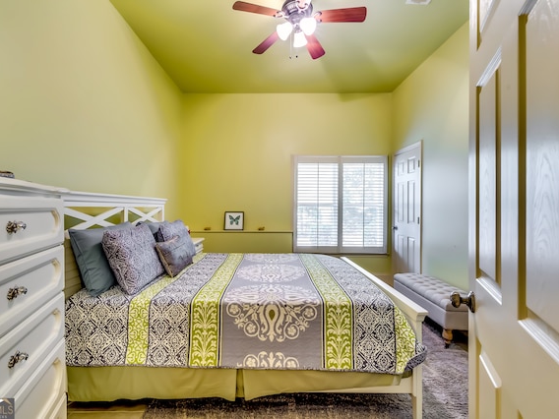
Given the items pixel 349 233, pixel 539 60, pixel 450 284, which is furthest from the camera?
pixel 349 233

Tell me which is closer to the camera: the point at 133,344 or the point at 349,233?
the point at 133,344

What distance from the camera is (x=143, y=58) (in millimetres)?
2701

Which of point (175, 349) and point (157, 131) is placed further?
point (157, 131)

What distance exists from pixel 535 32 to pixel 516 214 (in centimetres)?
34

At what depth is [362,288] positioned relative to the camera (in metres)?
1.71

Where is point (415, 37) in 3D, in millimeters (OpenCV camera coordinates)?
(1399, -1774, 2749)

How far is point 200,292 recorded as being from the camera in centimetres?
156

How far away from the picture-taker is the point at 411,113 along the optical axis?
3.50 meters

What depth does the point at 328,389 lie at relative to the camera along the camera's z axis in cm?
148

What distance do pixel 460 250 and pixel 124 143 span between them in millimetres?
3405

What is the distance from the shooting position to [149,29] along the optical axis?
249 centimetres

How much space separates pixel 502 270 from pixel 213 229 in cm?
371

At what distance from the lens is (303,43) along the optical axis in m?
2.23

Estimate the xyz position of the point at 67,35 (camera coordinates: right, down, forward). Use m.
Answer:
(-1.45, -1.18, 1.69)

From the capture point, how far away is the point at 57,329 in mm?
1017

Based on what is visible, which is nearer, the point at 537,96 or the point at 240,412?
the point at 537,96

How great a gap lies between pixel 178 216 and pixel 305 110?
2.54 m

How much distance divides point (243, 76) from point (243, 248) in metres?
2.43

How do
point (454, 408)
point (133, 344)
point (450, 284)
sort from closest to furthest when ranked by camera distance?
point (133, 344)
point (454, 408)
point (450, 284)

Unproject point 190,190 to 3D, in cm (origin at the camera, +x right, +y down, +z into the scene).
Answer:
(-141, -30, 400)

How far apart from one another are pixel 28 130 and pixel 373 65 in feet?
11.3

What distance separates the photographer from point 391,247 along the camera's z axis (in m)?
4.08
